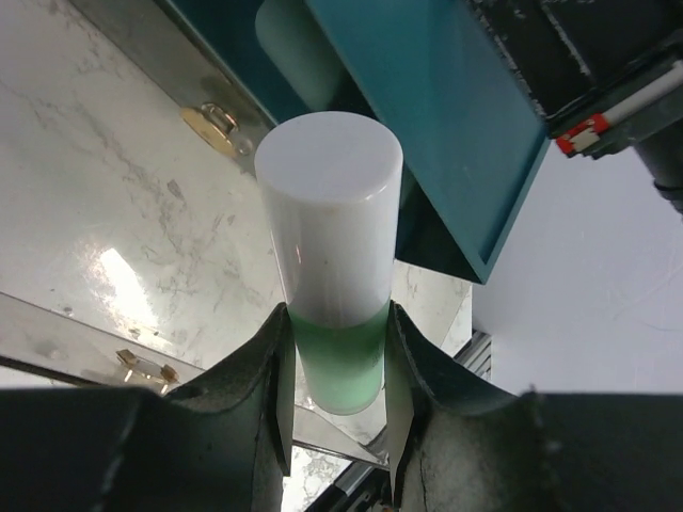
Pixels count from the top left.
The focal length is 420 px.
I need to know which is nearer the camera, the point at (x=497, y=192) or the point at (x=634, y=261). the point at (x=497, y=192)
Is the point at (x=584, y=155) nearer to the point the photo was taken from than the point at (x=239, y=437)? nope
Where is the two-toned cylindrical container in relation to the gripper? It is held between the gripper's two dark fingers.
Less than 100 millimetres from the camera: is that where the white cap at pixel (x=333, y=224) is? yep
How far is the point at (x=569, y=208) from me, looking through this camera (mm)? 570 millimetres
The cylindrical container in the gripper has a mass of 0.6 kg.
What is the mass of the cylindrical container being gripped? 0.6 kg
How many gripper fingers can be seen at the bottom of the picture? Two
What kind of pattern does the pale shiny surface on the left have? It has a marble-like pattern of grey veins on white.
